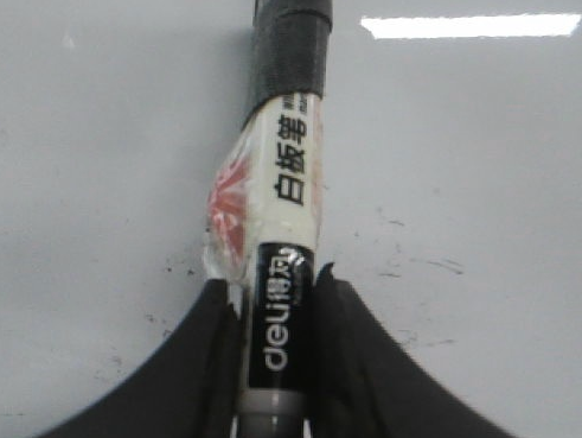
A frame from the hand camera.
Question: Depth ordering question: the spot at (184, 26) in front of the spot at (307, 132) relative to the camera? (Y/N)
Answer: N

